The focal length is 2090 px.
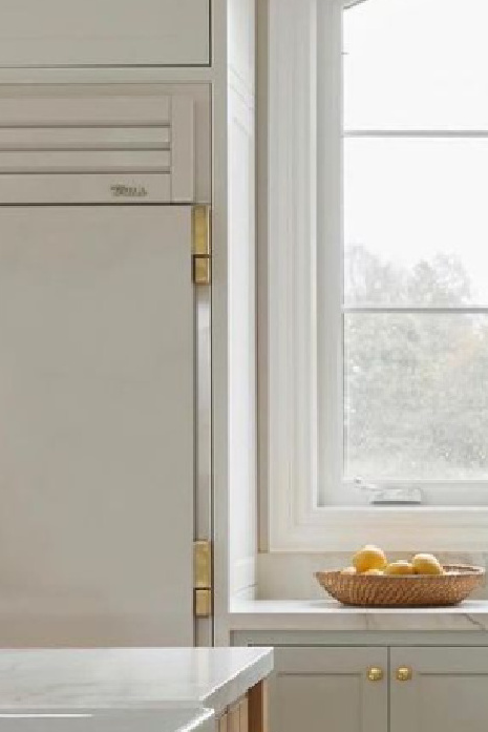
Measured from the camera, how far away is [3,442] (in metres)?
4.35

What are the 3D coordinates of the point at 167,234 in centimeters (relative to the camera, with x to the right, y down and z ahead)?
(-16, -27, 435)

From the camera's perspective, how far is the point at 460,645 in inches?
174

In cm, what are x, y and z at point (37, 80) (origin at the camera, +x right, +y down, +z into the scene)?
(-43, -59, 438)

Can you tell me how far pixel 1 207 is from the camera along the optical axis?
14.3ft

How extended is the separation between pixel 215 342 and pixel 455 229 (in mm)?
890

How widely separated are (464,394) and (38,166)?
1236 mm

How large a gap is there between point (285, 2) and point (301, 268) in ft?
2.06

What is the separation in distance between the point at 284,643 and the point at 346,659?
136mm

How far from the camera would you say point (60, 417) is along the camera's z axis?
4.35 metres

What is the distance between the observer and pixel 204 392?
4.35 meters

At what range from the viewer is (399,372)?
5.02 m

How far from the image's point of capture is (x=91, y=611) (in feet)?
14.2

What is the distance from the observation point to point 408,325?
5027mm

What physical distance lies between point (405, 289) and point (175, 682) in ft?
7.14

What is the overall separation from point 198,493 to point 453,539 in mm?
816

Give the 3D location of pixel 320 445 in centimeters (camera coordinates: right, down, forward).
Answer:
(18, 19, 499)

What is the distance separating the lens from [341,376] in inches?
197
